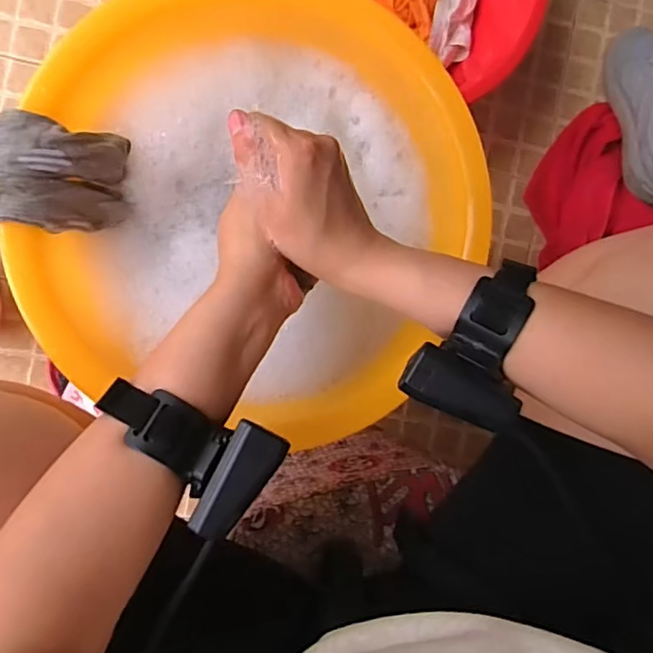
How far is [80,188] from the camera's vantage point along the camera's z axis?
446 mm

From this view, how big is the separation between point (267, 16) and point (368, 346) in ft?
0.972

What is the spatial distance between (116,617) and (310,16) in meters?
0.449

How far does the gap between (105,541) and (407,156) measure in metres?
0.406

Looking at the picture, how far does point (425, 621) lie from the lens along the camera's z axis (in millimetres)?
351

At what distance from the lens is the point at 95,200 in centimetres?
45.8

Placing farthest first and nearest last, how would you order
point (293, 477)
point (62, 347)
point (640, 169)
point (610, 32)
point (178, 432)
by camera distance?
1. point (610, 32)
2. point (640, 169)
3. point (293, 477)
4. point (62, 347)
5. point (178, 432)

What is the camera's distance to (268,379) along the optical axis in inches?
20.21

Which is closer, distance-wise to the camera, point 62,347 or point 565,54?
point 62,347

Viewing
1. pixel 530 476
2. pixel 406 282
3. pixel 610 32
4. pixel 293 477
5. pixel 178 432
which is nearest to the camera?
pixel 178 432

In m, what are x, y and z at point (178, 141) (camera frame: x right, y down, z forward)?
(-0.126, -0.157, 0.470)

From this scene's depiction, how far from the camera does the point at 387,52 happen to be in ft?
1.513

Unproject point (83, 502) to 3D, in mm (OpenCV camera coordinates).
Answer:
(-127, 92, 295)

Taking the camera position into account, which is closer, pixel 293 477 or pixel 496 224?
pixel 293 477

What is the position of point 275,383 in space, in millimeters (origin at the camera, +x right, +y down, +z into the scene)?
(-47, 51, 515)

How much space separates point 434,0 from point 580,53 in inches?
11.16

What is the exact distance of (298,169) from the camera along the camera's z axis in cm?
34.2

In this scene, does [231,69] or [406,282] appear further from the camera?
[231,69]

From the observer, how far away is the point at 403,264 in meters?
0.355

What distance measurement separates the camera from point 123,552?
0.992 ft

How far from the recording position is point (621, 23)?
88.9 centimetres

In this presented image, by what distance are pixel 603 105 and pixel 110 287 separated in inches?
31.62

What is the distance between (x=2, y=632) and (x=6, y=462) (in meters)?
0.100
